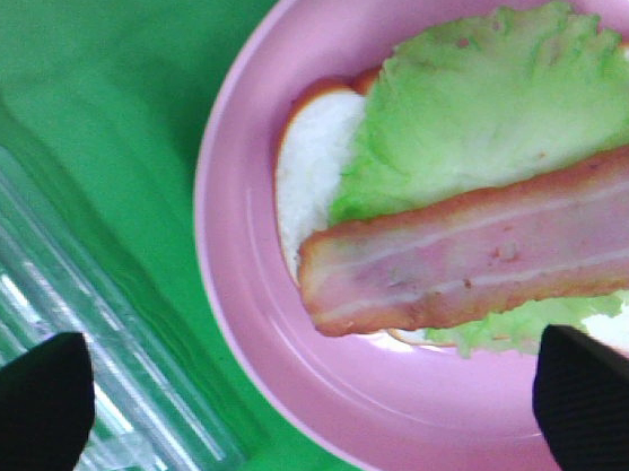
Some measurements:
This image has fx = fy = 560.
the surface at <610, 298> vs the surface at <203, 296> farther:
surface at <203, 296>
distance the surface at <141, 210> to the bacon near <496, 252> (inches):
5.4
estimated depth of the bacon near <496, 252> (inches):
7.3
